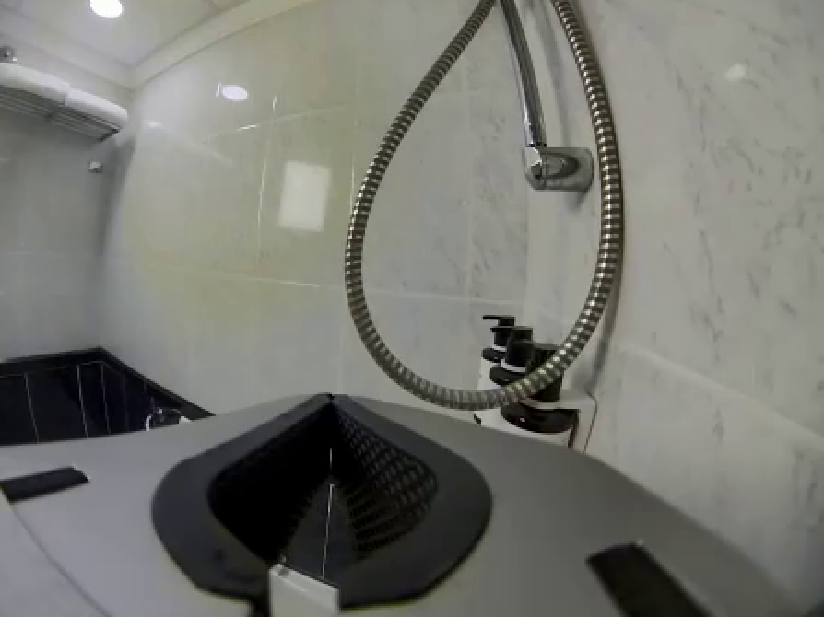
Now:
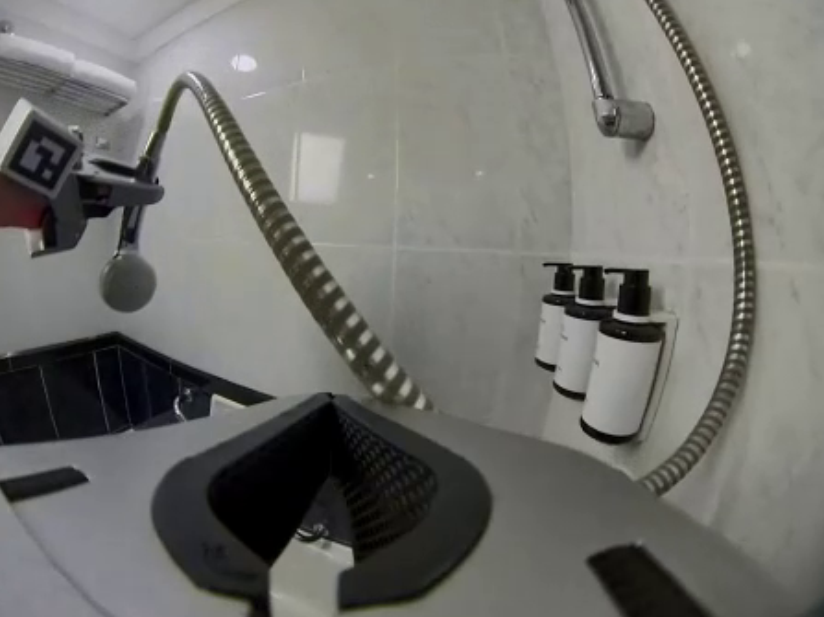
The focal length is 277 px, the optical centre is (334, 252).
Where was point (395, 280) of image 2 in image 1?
[345, 321]
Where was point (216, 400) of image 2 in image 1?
[185, 421]
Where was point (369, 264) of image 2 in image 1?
[326, 304]
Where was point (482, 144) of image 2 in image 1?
[435, 187]
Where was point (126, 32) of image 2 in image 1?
[122, 60]
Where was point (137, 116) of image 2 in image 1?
[129, 142]
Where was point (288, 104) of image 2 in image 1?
[258, 142]
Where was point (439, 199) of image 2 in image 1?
[390, 243]
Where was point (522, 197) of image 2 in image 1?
[474, 243]
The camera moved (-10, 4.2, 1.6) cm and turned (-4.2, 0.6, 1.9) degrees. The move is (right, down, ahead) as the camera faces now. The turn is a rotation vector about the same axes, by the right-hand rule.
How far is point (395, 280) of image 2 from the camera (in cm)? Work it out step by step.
In image 1: (345, 321)
Lens distortion: small
With the camera's turn undone = (345, 321) rotated by (4.2, -0.6, -1.9) degrees = (344, 299)
Shift in x = 344 - 395 = -51 px
Pixels from centre = 344 - 334 = 10 px
Depth = (focal length · move right - pixels from centre · move ahead) / shift = (277 · (-10) - 10 · 1.6) / (-51) = (-2770 - 16) / (-51) = -2786 / (-51) = 54.6 cm
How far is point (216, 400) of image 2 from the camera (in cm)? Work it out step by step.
In image 1: (185, 421)
Lens distortion: too large to triangulate
Estimated depth ≈ 73.6 cm
